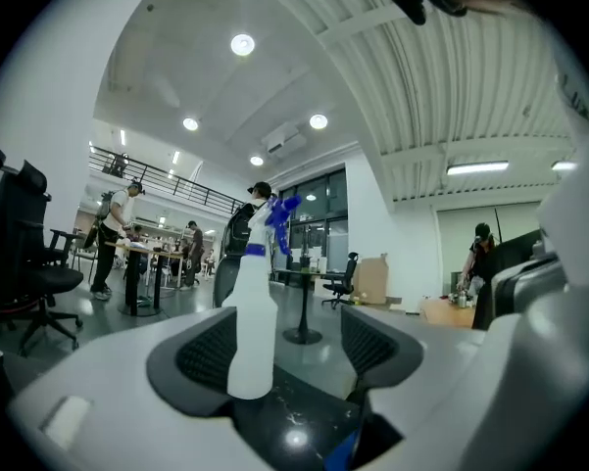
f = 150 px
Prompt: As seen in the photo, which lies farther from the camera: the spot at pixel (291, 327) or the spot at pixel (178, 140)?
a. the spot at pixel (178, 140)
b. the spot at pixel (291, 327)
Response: a

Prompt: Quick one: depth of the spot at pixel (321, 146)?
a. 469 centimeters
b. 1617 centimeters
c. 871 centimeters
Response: a

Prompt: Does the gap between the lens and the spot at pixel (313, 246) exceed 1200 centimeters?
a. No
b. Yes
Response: a

